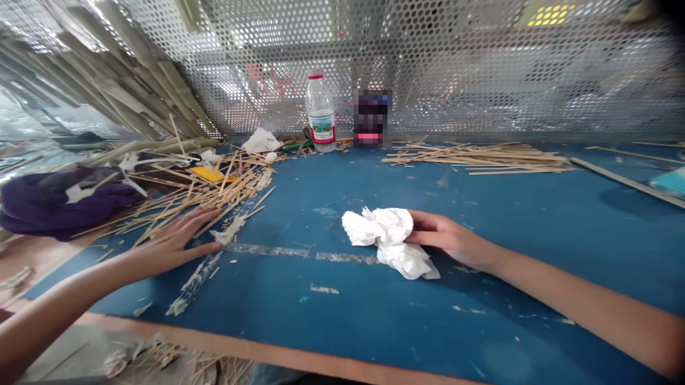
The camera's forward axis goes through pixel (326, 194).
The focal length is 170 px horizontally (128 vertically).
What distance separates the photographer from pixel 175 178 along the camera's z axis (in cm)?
41.3

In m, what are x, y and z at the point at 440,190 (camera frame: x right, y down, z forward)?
(0.230, -0.011, 0.342)

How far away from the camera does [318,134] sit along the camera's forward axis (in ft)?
1.399

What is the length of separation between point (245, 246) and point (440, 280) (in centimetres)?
28.5

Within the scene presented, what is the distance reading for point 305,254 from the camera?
25.7 centimetres

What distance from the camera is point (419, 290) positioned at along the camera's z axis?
211mm

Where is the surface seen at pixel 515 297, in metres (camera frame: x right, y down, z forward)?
(0.225, 0.164, 0.202)

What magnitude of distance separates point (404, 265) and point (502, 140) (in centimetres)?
55.7

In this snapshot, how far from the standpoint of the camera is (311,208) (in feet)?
1.067

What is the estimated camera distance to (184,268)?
9.60 inches

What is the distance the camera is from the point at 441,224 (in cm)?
21.3

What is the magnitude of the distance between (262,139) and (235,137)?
0.416 ft

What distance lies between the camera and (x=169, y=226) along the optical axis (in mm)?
282

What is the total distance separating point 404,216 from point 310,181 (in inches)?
8.98

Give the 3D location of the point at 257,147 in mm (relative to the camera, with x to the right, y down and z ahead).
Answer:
(-207, -184, 502)

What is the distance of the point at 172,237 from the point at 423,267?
351 millimetres

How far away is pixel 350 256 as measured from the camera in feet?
0.819

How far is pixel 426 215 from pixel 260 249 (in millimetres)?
251
